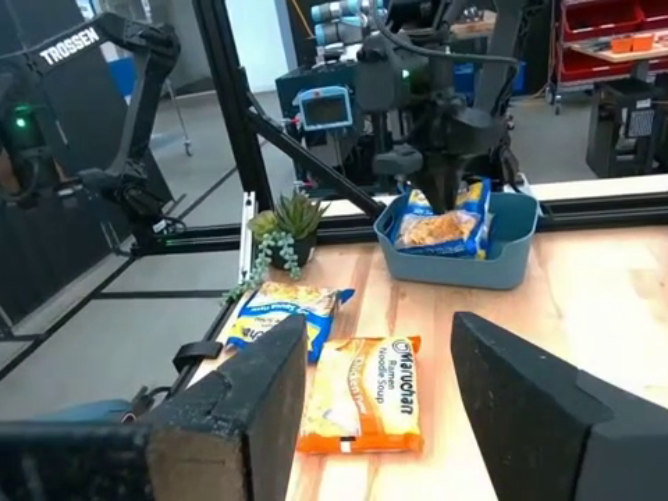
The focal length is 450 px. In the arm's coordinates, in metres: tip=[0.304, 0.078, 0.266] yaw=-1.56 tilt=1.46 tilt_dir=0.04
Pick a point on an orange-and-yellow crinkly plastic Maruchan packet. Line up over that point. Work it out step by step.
Orange-and-yellow crinkly plastic Maruchan packet: at (362, 409)
Where the gripper would land: below the image
Offset right in the image ≈ -0.032 m
Offset up in the image ≈ 0.204 m
Image right, in the arm's axes = (cos(yaw), sin(yaw)) = (cos(-1.56), sin(-1.56)) = (0.011, -1.000)
Image up, in the arm's axes = (-sin(yaw), cos(yaw)) = (1.000, 0.011)
Move = offset right * image right + offset up * image up = -0.032 * (0.011, -1.000) + 0.204 * (1.000, 0.011) = (0.204, 0.034) m
Target = tip + move = (0.304, 0.078) + (0.204, 0.034) = (0.508, 0.112) m
Length of the move = sqrt(0.204^2 + 0.034^2) = 0.207 m
Already lined up (within 0.02 m)? 0.207 >= 0.02, so no
